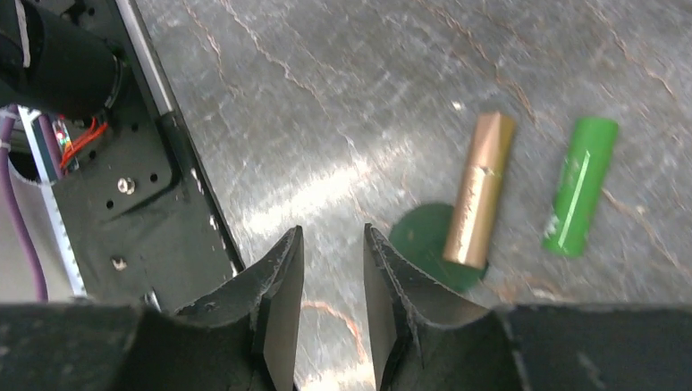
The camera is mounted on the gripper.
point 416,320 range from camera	61 millimetres
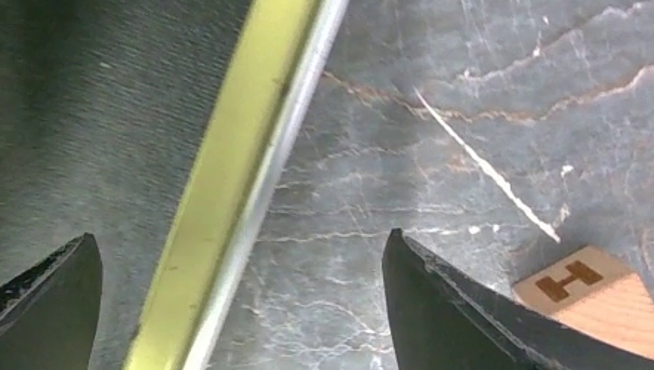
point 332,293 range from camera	222 millimetres
